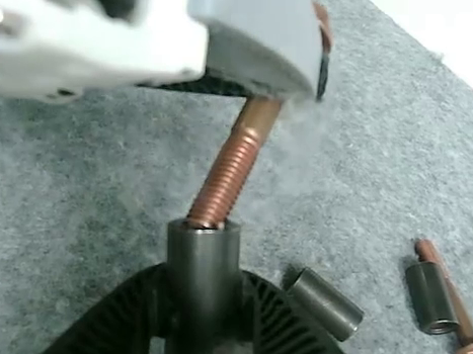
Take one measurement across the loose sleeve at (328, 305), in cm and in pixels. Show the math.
Real size: about 4.0 cm
Edges: (289, 269), (354, 330)
Size in the image = sqrt((354 - 289)^2 + (330 - 269)^2) = 89 px
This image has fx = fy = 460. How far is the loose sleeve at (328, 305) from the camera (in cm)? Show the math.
Depth = focal length * real size / size in the image = 460 * 4.0 / 89 = 20.7 cm
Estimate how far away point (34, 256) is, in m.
0.184
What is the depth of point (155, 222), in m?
0.213
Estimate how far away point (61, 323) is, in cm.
17.2
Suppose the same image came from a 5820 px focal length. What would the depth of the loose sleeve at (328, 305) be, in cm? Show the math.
Depth = focal length * real size / size in the image = 5820 * 4.0 / 89 = 261.6 cm
